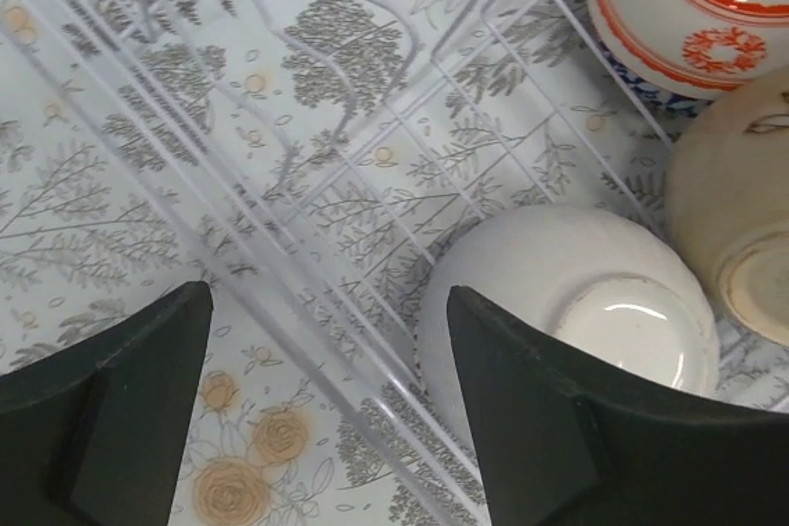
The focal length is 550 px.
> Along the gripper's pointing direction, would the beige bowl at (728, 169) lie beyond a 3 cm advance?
Yep.
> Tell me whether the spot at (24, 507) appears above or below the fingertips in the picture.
Below.
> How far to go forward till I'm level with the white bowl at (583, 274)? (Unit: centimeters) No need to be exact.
3
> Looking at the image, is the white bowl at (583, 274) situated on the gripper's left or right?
right
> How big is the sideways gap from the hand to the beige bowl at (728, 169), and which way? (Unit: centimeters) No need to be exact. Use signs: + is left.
-14
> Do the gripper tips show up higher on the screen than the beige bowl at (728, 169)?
Nope.
